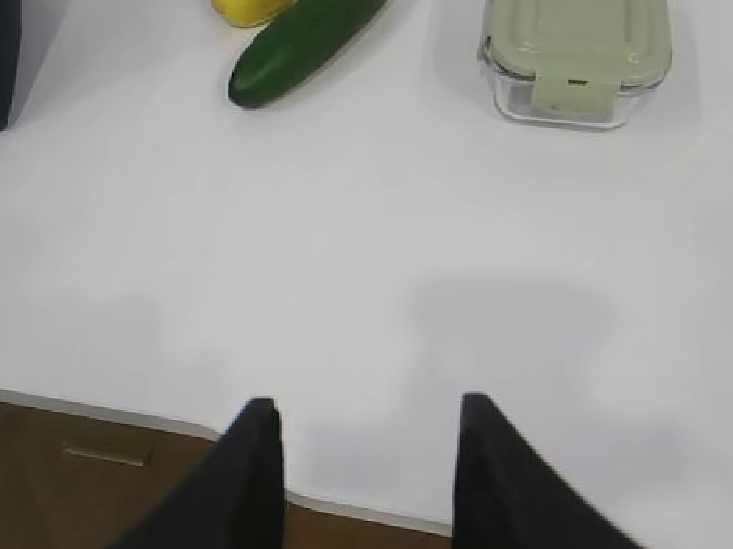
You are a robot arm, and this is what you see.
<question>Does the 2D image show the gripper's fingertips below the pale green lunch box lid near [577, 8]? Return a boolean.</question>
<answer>true</answer>
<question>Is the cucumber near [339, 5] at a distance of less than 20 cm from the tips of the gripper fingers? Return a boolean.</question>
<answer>false</answer>
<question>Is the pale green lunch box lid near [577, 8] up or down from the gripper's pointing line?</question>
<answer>up</answer>
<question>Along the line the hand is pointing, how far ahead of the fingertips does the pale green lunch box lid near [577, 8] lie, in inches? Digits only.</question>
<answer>14.6</answer>
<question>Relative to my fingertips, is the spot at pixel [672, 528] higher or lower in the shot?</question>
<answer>lower</answer>
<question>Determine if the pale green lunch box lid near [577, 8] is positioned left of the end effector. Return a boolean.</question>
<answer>false</answer>
